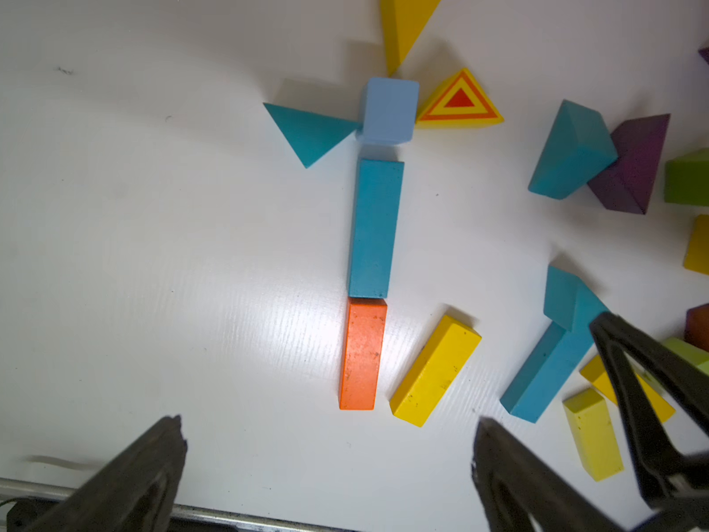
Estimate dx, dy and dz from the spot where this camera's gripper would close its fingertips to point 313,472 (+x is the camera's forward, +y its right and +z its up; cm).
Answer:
(18.2, -3.2, -13.2)

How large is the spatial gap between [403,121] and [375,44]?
5.5cm

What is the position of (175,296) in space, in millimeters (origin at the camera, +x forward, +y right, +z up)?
(212, -135, -22)

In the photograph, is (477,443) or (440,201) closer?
(477,443)

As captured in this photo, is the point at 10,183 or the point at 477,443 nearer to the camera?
the point at 477,443

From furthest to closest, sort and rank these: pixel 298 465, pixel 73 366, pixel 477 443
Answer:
pixel 298 465, pixel 73 366, pixel 477 443

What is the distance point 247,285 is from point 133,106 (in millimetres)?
130

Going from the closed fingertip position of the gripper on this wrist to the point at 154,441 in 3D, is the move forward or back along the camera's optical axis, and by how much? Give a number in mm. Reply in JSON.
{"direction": "back", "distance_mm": 18}

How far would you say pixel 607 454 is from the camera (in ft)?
0.985

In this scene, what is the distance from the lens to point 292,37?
179 millimetres

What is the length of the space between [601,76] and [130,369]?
397mm

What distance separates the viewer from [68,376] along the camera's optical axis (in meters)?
0.217

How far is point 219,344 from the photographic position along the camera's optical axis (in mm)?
228

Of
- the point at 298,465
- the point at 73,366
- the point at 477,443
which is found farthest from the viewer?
the point at 298,465

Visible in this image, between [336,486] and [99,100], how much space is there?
1.139 feet

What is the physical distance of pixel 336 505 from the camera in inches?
11.52

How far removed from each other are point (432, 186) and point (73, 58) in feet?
0.785

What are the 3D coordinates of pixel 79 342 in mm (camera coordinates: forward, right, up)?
(211, -213, -55)

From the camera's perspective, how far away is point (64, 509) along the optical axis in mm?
56

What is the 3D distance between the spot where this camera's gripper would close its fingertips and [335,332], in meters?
0.146

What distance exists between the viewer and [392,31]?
170 mm

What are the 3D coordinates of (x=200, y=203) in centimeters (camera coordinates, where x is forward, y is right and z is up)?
(19.7, -10.7, 4.1)

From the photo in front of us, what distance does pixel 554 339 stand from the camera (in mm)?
260

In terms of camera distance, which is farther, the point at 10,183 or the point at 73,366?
the point at 73,366

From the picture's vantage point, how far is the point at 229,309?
221 millimetres

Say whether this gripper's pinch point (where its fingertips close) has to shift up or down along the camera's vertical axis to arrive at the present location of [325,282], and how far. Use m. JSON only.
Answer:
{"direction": "up", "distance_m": 0.038}
